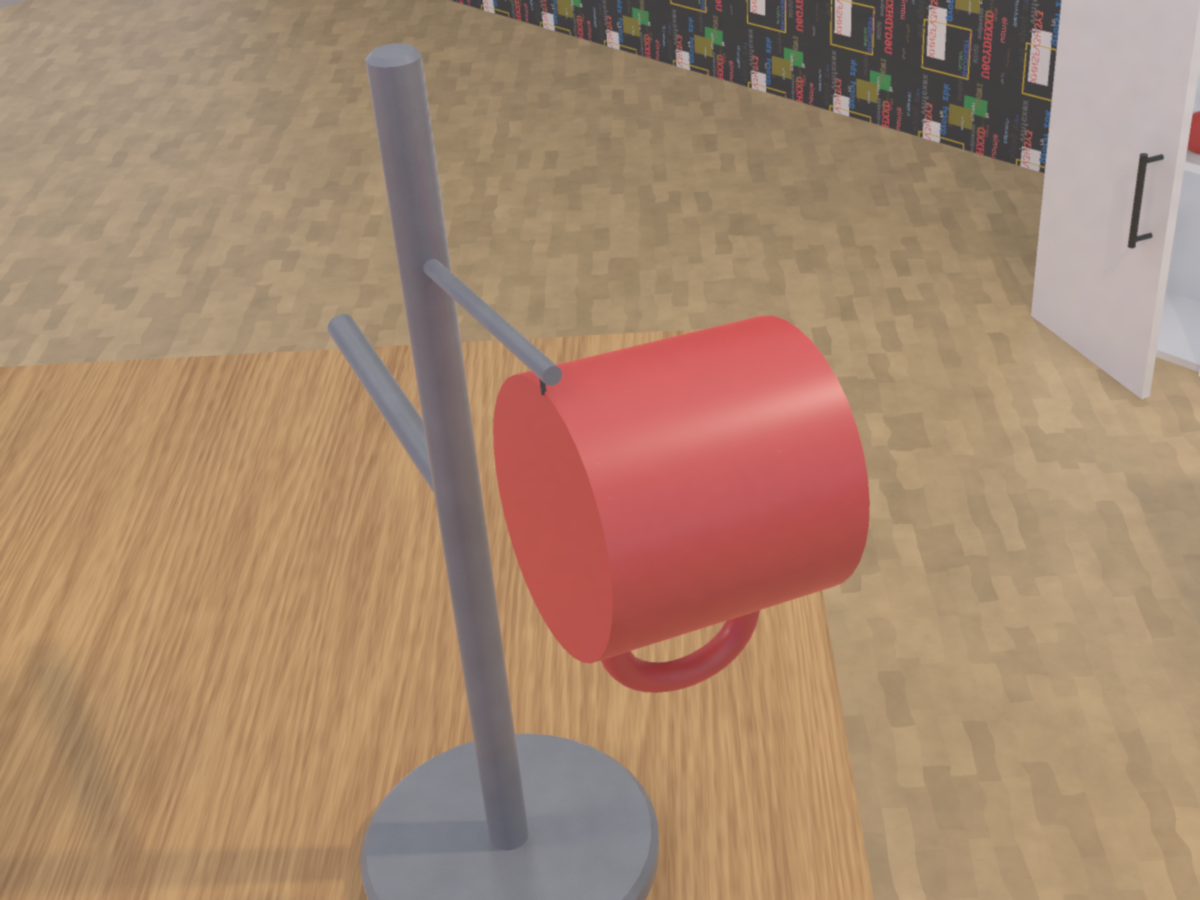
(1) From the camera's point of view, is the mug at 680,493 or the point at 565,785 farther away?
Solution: point at 565,785
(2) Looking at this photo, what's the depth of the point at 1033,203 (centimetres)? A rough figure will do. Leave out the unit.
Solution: 280
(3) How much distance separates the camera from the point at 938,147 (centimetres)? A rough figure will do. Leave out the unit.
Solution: 304
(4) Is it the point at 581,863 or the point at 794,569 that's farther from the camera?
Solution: point at 581,863
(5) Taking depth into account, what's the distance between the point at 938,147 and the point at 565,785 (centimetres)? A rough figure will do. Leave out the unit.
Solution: 257
